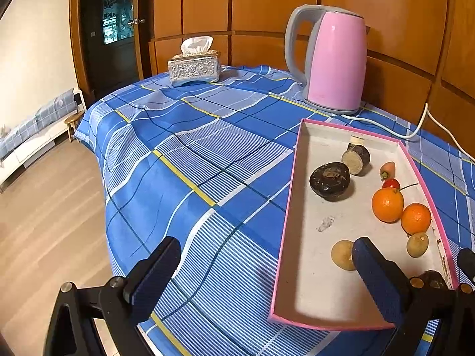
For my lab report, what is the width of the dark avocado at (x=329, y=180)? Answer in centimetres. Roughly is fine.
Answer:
5 centimetres.
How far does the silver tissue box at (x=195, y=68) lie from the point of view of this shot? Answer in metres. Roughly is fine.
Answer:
0.56 metres.
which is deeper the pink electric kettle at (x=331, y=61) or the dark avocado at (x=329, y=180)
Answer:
The pink electric kettle.
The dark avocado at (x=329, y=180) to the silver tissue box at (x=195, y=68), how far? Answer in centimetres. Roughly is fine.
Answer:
57 centimetres.
